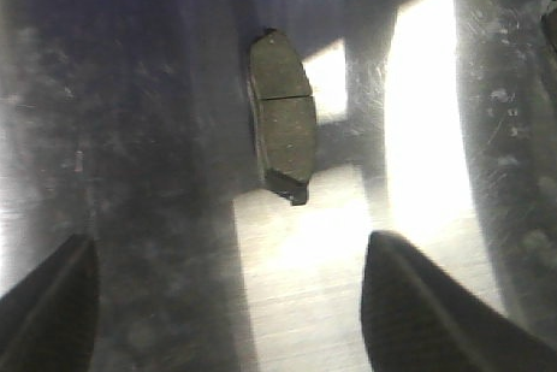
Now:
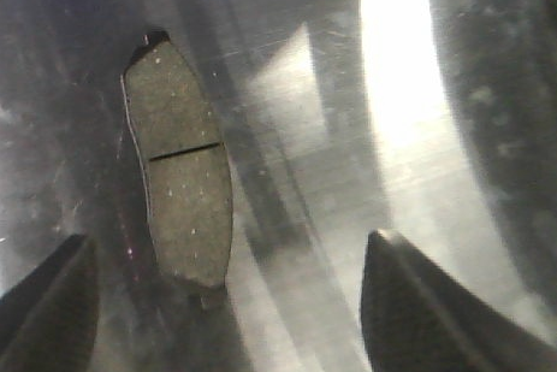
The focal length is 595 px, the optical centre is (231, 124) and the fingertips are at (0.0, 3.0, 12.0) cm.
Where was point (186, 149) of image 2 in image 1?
[288, 96]
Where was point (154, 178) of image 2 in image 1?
[265, 111]
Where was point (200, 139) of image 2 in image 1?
[297, 90]
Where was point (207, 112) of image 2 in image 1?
[302, 75]
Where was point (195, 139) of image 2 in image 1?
[294, 90]
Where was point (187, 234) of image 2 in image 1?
[285, 146]
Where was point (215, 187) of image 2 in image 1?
[306, 120]
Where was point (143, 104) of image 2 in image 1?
[261, 65]
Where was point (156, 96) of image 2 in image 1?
[269, 62]
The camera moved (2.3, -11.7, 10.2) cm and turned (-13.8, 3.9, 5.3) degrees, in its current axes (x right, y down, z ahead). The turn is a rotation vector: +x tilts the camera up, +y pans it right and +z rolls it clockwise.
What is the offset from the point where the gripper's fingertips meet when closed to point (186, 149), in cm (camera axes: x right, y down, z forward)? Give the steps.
Match in image 1: (288, 96)
Lens distortion: small
Corrected for the turn = (288, 96) rotated by (13.8, -3.9, -5.3) degrees = (239, -55)
Disparity in y = -55 - 149 = -204 px
Pixels from centre = -55 - 124 = -179 px
Depth = (focal length * move down - pixels from centre * move ahead) / disparity = (595 * (-11.7) - (-179) * 10.2) / (-204) = (-6961.5 - (-1825.8)) / (-204) = -5135.7 / (-204) = 25.2 cm
Right of the camera = (x - centre x) * depth / focal length = (186 - 231) * 25.2 / 595 = -1.9 cm
Down from the camera = (y - centre y) * depth / focal length = (149 - 124) * 25.2 / 595 = 1.1 cm
Offset = (right, down, depth) - fingertips = (-1.9, 1.1, 25.2) - (0.0, 3.0, 12.0) = (-1.9, -1.9, 13.2) cm
Between the fingers? no
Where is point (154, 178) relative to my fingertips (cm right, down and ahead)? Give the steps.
Match in image 1: (265, 111)
Lens distortion: small
Corrected for the turn = (265, 111) rotated by (13.8, -3.9, -5.3) degrees = (217, -37)
Disparity in y = -37 - 178 = -215 px
Pixels from centre = -37 - 124 = -161 px
Depth = (focal length * move down - pixels from centre * move ahead) / disparity = (595 * (-11.7) - (-161) * 10.2) / (-215) = (-6961.5 - (-1642.2)) / (-215) = -5319.3 / (-215) = 24.7 cm
Right of the camera = (x - centre x) * depth / focal length = (154 - 231) * 24.7 / 595 = -3.2 cm
Down from the camera = (y - centre y) * depth / focal length = (178 - 124) * 24.7 / 595 = 2.2 cm
Offset = (right, down, depth) - fingertips = (-3.2, 2.2, 24.7) - (0.0, 3.0, 12.0) = (-3.2, -0.8, 12.7) cm
Between the fingers? no
